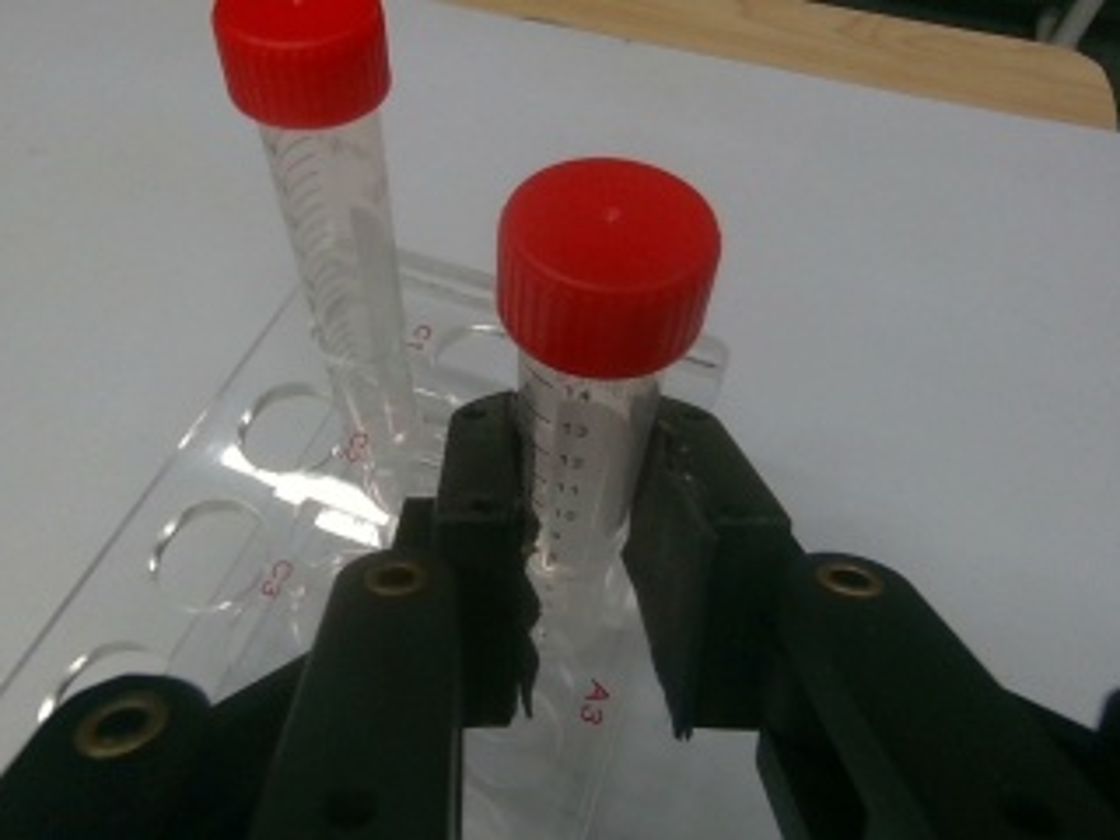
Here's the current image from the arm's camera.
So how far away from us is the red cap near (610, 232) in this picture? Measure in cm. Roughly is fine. Depth: 6 centimeters.
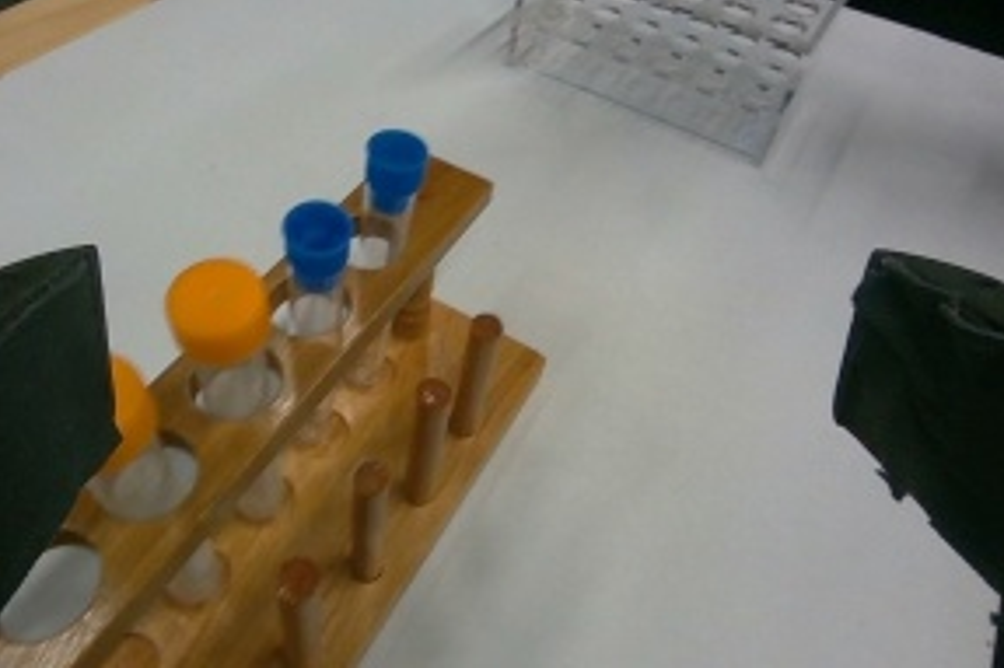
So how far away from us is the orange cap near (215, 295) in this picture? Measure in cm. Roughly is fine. Depth: 16 centimeters.
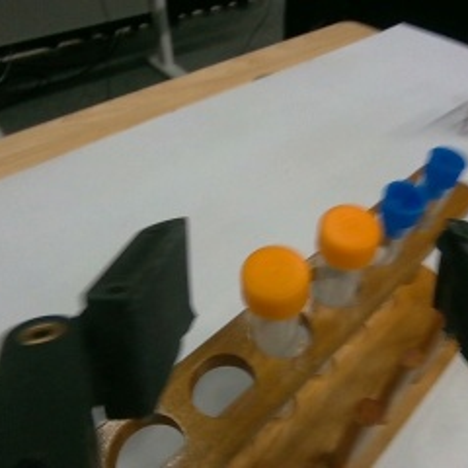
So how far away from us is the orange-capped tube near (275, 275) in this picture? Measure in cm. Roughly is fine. Depth: 12 centimeters.
